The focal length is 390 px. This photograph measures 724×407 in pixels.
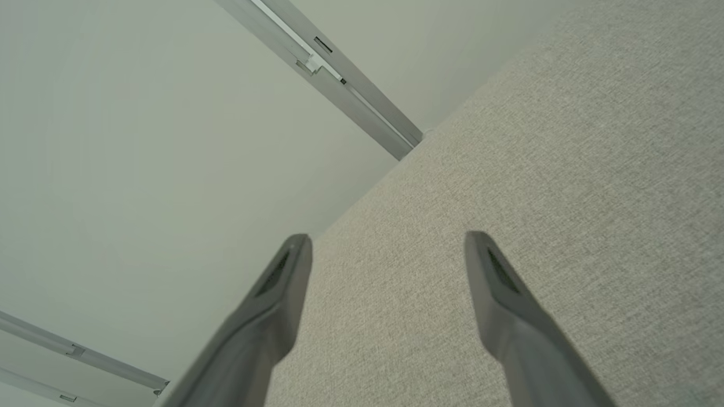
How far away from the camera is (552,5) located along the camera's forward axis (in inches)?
24.65

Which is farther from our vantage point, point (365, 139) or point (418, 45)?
point (365, 139)

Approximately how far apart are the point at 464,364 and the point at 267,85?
604 millimetres

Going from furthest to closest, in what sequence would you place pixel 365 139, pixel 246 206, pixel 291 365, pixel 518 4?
pixel 246 206 > pixel 365 139 > pixel 518 4 > pixel 291 365

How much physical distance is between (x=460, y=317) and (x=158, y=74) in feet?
2.196

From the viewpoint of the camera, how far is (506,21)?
64.2 centimetres

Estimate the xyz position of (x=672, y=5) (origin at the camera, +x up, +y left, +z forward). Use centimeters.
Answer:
(13.8, -21.7, 26.0)

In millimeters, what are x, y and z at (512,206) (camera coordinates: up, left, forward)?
(-2, -102, 258)

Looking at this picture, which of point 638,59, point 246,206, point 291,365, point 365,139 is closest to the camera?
point 638,59

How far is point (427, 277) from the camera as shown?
27.9 cm

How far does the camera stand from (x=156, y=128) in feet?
2.388

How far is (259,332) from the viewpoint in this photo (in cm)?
7.7

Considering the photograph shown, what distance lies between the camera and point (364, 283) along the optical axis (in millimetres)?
336

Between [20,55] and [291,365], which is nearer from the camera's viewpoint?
[291,365]

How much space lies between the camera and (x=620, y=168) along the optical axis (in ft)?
0.698

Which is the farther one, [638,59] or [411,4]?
[411,4]

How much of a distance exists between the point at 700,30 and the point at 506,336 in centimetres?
26.8

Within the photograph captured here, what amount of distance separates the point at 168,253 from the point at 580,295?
89.1 cm

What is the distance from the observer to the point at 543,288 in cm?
20.5

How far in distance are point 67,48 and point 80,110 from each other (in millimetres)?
109

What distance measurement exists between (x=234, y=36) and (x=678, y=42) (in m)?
0.604

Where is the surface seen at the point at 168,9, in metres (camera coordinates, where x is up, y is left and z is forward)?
(0.308, 0.306, 0.622)

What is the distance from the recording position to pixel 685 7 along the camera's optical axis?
0.821ft
